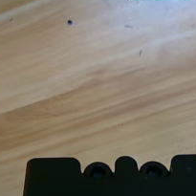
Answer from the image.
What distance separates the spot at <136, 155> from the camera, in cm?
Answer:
33.7 centimeters
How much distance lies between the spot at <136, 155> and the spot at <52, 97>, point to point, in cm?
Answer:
9.2 centimeters
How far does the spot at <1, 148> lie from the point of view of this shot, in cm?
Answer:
32.8 centimeters
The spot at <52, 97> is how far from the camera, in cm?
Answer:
30.4 centimeters
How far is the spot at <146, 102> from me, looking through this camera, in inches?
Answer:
12.2 inches
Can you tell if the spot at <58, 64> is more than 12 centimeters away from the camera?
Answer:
yep
